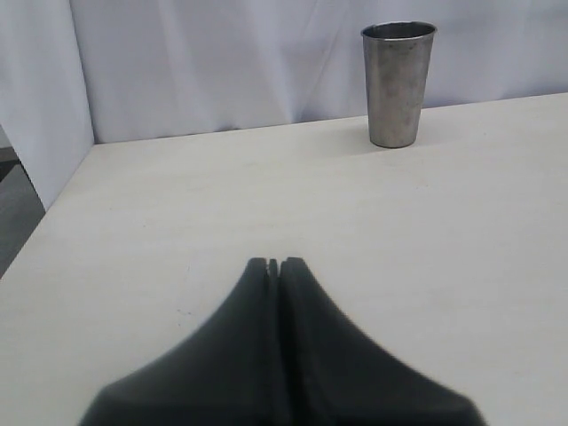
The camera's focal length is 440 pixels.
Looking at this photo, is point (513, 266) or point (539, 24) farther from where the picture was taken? point (539, 24)
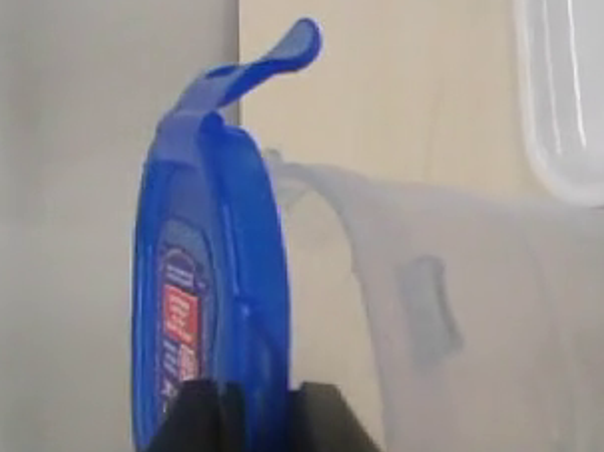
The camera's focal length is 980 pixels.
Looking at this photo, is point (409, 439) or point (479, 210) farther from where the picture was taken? point (479, 210)
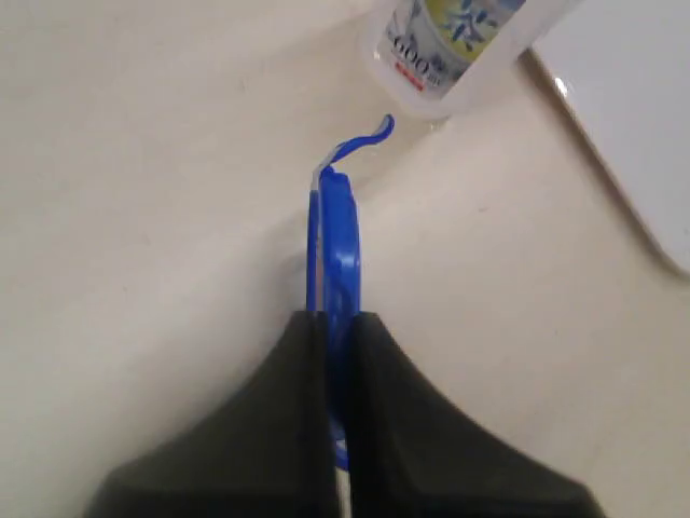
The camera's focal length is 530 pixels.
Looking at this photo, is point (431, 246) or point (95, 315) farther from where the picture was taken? point (431, 246)
